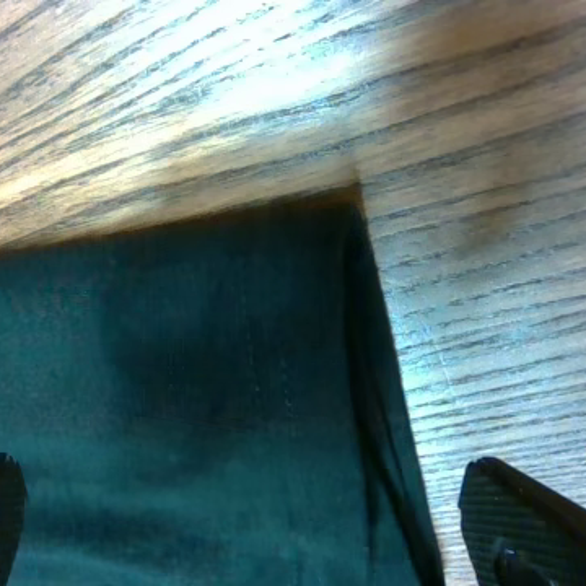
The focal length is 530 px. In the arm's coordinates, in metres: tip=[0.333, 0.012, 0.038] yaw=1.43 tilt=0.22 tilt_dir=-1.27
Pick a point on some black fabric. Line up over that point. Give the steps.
Black fabric: pixel (160, 358)
Going straight down, the gripper lands at: (273, 356)
Error right in the picture ≈ -0.029 m
Error up in the picture ≈ -0.006 m
Picture right, in the arm's axes = (cos(yaw), sin(yaw)) = (cos(1.43), sin(1.43)) = (0.140, 0.990)
Picture up, in the arm's axes = (-sin(yaw), cos(yaw)) = (-0.990, 0.140)
Move = error right × picture right + error up × picture up = -0.029 × (0.140, 0.990) + (-0.006) × (-0.990, 0.140) = (0.002, -0.030) m
New position = tip + move = (0.333, 0.012) + (0.002, -0.030) = (0.335, -0.018) m
Distance to move = √(0.002² + (-0.030)²) = 0.030 m
Already lined up (within 0.02 m)? 0.030 ≥ 0.02, so no
